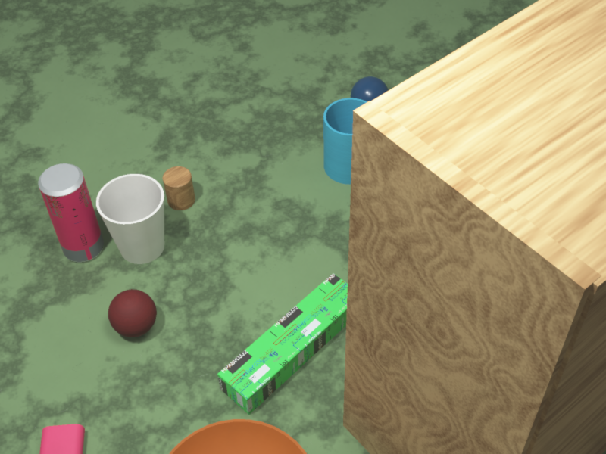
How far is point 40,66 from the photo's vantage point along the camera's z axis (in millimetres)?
1381

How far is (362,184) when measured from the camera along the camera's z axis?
0.658m

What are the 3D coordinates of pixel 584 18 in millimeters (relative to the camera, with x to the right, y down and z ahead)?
(216, -160, 676)

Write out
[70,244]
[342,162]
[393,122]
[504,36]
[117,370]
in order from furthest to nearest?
1. [342,162]
2. [70,244]
3. [117,370]
4. [504,36]
5. [393,122]

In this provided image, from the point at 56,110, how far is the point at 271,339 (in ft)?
1.785

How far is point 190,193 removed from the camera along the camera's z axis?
1168mm

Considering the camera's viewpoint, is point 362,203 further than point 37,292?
No

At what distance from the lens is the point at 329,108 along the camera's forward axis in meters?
1.170

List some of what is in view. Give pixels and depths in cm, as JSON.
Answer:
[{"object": "ball", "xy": [132, 313], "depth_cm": 101.4}, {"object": "cylinder", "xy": [179, 188], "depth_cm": 114.7}]

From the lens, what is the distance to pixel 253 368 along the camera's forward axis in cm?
98.2

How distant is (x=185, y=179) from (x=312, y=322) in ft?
0.895

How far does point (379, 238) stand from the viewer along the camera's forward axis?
2.236 ft

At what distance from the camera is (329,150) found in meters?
1.177

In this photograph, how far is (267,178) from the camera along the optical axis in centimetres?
121.6

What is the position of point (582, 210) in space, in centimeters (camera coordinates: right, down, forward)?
(17.5, -1.0, 55.2)

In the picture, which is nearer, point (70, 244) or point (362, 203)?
point (362, 203)

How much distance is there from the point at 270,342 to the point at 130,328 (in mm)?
164

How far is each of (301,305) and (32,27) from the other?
734 mm
